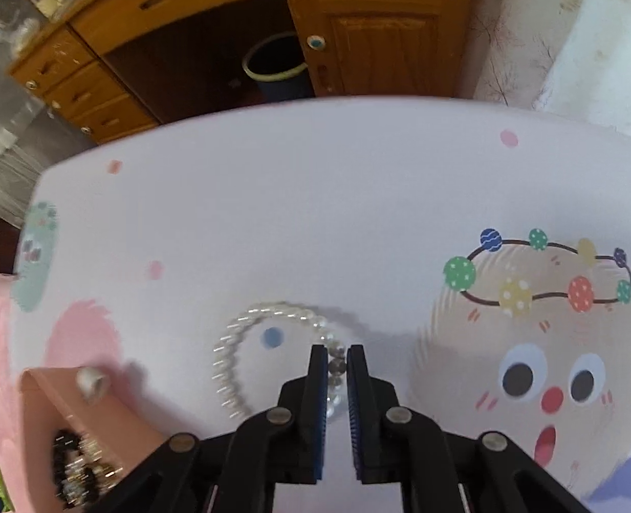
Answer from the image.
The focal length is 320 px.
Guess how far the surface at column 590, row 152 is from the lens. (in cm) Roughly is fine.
It's 14 cm away.
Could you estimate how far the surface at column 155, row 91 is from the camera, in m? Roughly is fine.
It's 0.76 m away.
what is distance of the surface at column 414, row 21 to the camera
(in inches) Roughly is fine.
Approximately 18 in.
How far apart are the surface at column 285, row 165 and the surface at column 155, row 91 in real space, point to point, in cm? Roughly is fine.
Roughly 87 cm.
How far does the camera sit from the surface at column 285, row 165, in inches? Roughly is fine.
7 in from the camera.
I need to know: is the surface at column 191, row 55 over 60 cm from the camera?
Yes.
